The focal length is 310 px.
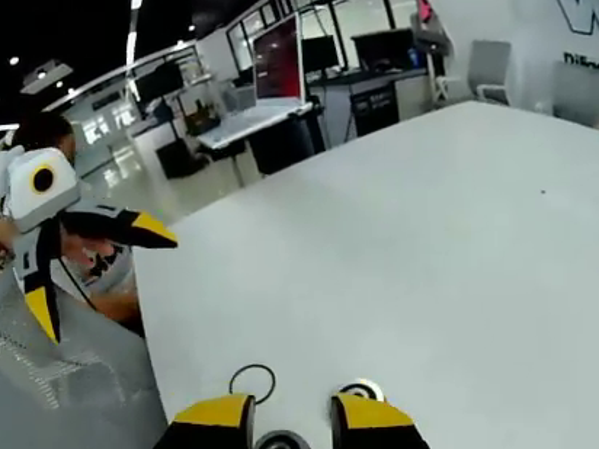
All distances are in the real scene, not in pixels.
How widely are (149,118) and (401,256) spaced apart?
4.09 meters

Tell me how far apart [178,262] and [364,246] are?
28.3 centimetres

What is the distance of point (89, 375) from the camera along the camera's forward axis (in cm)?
22.0

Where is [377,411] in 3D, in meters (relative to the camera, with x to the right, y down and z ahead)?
(0.025, 0.059, 0.083)

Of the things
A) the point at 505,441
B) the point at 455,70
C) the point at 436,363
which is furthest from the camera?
the point at 455,70

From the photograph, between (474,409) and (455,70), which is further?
(455,70)

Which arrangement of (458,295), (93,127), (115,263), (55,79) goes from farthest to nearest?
1. (93,127)
2. (55,79)
3. (115,263)
4. (458,295)

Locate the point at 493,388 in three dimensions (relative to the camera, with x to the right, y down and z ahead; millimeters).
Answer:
(155, 127, 181)

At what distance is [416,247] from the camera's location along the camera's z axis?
0.35 meters

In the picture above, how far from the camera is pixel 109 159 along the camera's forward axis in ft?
14.38

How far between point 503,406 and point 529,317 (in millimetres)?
100

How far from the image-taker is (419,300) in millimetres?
285

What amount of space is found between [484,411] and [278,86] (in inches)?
32.86

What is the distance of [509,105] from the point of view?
1.60m

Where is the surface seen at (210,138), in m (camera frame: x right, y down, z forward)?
(-0.226, -0.220, 0.738)

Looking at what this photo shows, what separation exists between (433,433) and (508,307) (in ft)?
0.48

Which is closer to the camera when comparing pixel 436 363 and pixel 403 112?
pixel 436 363

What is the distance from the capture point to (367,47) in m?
2.95

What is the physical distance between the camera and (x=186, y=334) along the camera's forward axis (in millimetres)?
314

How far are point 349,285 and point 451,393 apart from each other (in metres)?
0.16

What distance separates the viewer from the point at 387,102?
6.941 ft

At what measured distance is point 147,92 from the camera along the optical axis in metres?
3.05

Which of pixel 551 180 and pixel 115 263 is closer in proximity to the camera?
pixel 551 180
